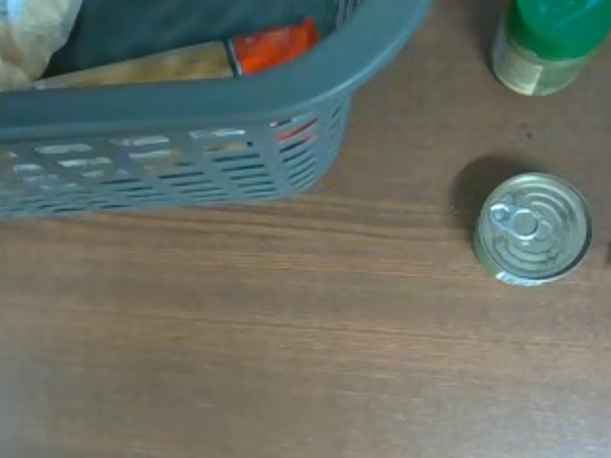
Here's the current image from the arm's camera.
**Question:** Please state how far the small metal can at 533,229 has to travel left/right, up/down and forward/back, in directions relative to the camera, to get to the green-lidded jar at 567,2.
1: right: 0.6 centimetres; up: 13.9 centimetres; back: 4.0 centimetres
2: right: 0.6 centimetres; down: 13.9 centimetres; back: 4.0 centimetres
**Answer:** 1

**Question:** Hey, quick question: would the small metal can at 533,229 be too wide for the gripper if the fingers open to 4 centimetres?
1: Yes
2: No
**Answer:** 1

